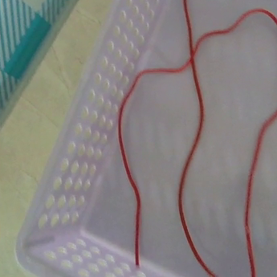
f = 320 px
the lilac perforated plastic basket at x=92, y=137 horizontal side vs hand ... left
